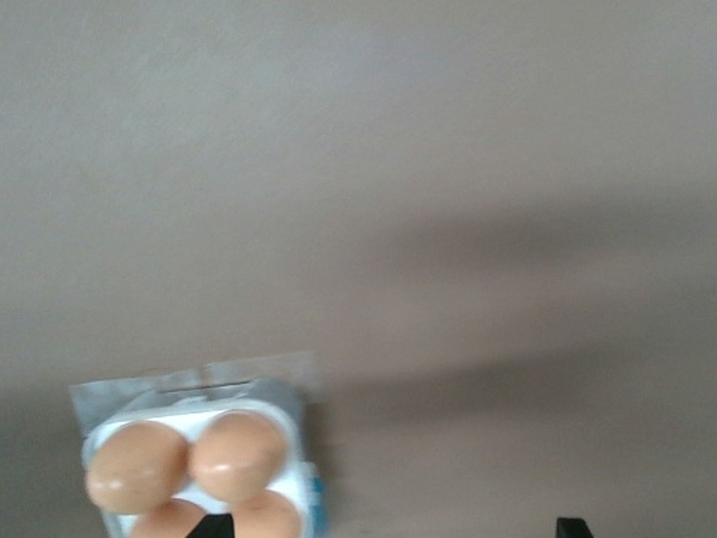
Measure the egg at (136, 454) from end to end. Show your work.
Physical size ≈ 4.2 cm
Edges: (136, 422), (136, 513)
Size in pixels = 513 - 422 = 91 px
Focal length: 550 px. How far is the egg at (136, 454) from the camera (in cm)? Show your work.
Distance from the camera = focal length * physical size / size in pixels = 550 * 4.2 / 91 = 25.4 cm
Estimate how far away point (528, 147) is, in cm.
26.2
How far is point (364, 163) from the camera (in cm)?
26.1
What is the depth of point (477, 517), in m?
0.324
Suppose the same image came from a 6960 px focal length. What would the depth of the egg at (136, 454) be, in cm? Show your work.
Distance from the camera = focal length * physical size / size in pixels = 6960 * 4.2 / 91 = 321.2 cm
